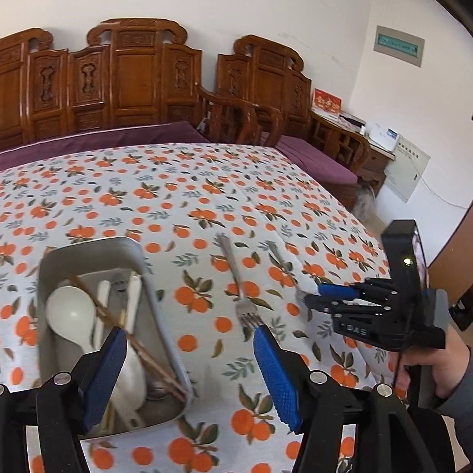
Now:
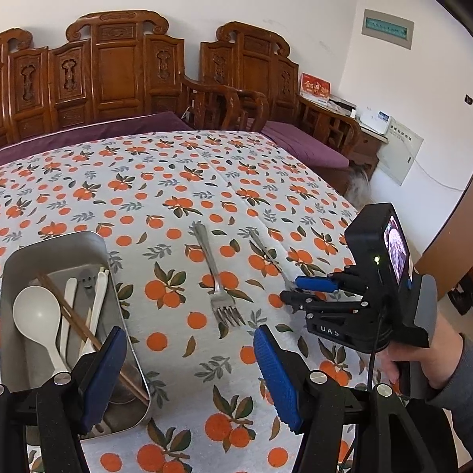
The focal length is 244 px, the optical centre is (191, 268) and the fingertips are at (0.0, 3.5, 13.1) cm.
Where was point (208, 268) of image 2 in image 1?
[232, 278]
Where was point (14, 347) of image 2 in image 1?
[47, 345]
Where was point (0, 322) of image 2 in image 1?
[29, 319]
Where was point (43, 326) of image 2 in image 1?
[77, 326]
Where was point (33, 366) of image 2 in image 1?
[64, 365]
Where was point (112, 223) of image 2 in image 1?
[140, 230]
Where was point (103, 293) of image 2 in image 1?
[137, 296]
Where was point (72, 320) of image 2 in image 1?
[107, 320]
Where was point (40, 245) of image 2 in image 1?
[73, 247]
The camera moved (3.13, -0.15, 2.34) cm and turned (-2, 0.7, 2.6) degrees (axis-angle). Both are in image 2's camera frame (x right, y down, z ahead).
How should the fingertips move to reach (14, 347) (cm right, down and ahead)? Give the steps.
Same point in image 1: (47, 345)
Lens distortion: too large to triangulate
Depth ≈ 18.4 cm
Right of the camera ≈ -17.4 cm
Down from the camera ≈ 7.8 cm
Offset = (right, down, depth) − fingertips = (-17.4, 7.8, 18.4) − (0.0, 3.5, 13.1) = (-17.4, 4.3, 5.3) cm
Is that point where the fingertips would close? no
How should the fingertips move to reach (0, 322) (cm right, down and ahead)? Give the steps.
Same point in image 1: (29, 319)
Lens distortion: too large to triangulate
Depth ≈ 17.2 cm
Right of the camera ≈ -17.8 cm
Down from the camera ≈ 5.0 cm
Offset = (right, down, depth) − fingertips = (-17.8, 5.0, 17.2) − (0.0, 3.5, 13.1) = (-17.8, 1.5, 4.1) cm
Is that point where the fingertips would close? no
